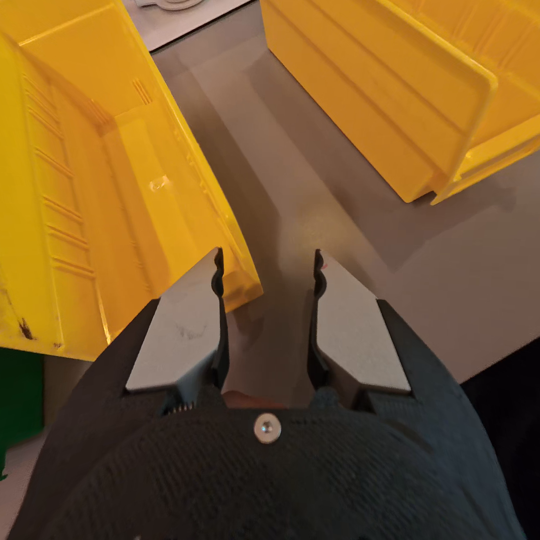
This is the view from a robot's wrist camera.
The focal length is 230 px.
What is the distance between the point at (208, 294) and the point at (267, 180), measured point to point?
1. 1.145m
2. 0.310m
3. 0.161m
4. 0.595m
3
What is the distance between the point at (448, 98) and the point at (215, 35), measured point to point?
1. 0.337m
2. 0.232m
1
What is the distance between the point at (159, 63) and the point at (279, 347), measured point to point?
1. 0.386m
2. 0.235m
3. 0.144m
1
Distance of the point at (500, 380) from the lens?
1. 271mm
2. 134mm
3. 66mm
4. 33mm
1
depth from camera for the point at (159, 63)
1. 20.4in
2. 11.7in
2
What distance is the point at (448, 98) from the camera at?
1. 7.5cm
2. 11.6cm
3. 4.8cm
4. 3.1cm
2
